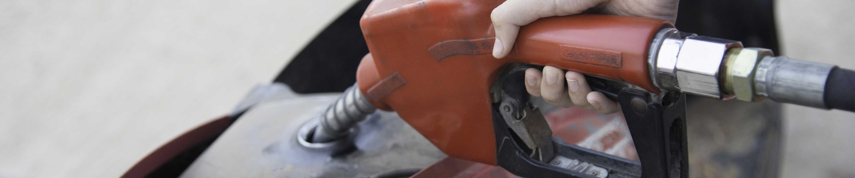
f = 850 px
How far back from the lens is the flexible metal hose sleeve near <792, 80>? 59.9 centimeters
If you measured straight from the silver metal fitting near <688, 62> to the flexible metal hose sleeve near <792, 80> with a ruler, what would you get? 7.6 centimeters
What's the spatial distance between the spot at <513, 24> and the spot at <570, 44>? 5.5 centimeters
